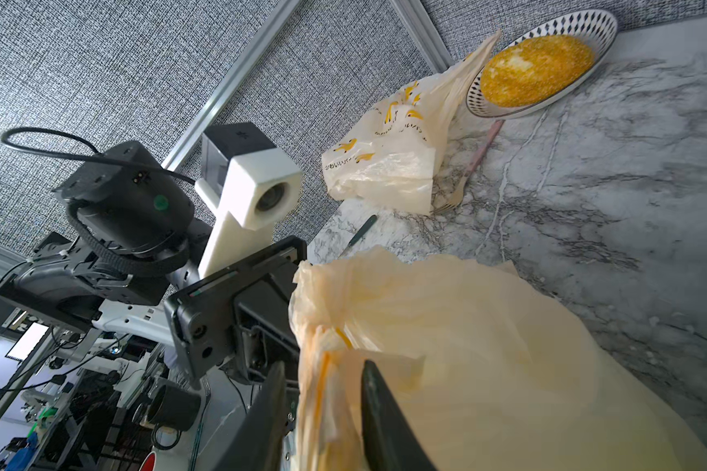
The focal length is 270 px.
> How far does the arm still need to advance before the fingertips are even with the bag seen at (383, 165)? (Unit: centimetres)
Approximately 42.5 cm
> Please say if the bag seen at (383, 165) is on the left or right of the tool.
Right
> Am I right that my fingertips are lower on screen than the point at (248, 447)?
No
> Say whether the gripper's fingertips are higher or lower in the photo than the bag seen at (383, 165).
Lower
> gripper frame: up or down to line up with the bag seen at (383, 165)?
Down
